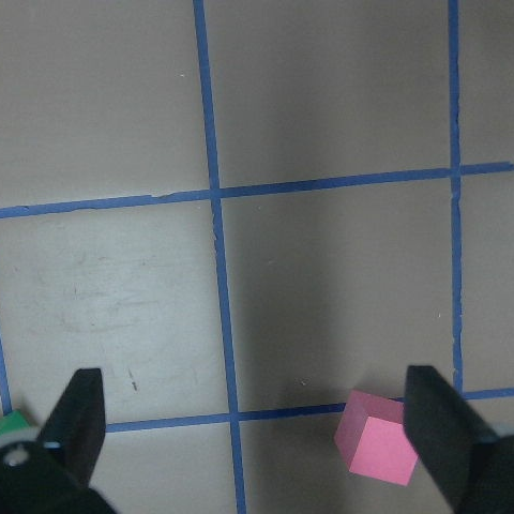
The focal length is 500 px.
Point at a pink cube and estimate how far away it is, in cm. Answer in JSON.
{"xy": [376, 450], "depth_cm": 48.5}
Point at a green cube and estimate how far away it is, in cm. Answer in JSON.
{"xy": [12, 422], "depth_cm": 52.7}
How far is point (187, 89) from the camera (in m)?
0.490
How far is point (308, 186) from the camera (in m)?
0.504
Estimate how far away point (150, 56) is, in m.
0.485
